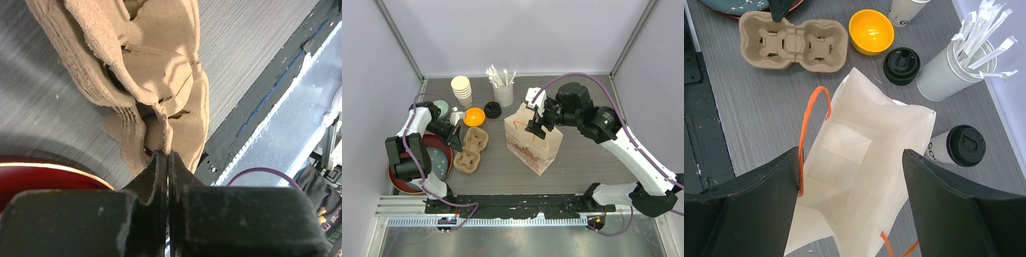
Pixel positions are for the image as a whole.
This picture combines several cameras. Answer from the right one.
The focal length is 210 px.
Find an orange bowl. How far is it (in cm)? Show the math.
Pixel: (870, 31)
Opposite edges: (850, 37), (892, 25)
Span in the image = sqrt((892 - 850)**2 + (37 - 25)**2) = 44 px
Physical span ~ 11.0 cm
Distance = focal length * physical span / span in the image = 210 * 11.0 / 44 = 52.5 cm
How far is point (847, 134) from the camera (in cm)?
45.6
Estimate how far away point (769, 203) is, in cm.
9.3
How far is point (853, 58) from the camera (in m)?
0.533
